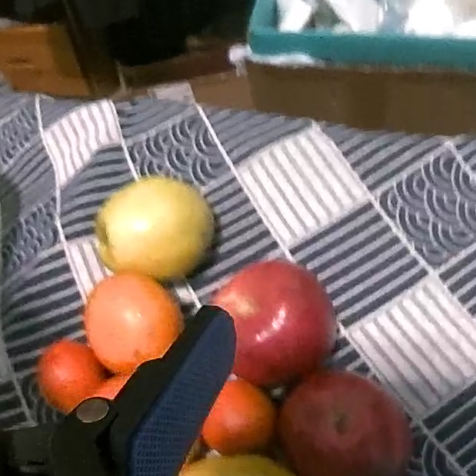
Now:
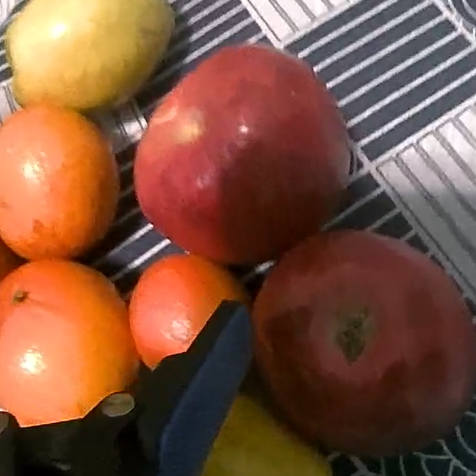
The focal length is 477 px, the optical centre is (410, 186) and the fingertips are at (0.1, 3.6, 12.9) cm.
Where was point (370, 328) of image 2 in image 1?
[351, 420]
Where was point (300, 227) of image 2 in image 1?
[308, 367]
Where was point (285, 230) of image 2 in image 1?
[299, 368]
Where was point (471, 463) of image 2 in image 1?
out of view
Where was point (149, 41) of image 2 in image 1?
[204, 240]
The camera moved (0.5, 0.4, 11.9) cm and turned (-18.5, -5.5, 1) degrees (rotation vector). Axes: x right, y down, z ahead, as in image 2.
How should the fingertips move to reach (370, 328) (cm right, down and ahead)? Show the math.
In image 1: (351, 420)
Lens distortion: too large to triangulate
Estimated depth ≈ 11.9 cm
Right of the camera ≈ -1.0 cm
Down from the camera ≈ 3.7 cm
Offset = (right, down, depth) − fingertips = (-1.0, 3.7, 11.9) − (0.1, 3.6, 12.9) = (-1.1, 0.1, -1.0) cm
Would closing now pinch that exact spot? yes
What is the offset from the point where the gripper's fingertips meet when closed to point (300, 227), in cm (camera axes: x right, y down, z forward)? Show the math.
In image 1: (308, 367)
Lens distortion: too large to triangulate
Estimated depth ≈ 14.3 cm
Right of the camera = (x − centre x) × depth ÷ focal length = (300 − 410) × 14.3 ÷ 477 = -3.3 cm
Down from the camera = (y − centre y) × depth ÷ focal length = (227 − 186) × 14.3 ÷ 477 = 1.2 cm
Offset = (right, down, depth) − fingertips = (-3.3, 1.2, 14.3) − (0.1, 3.6, 12.9) = (-3.4, -2.4, 1.4) cm
Would closing now pinch that exact spot? no
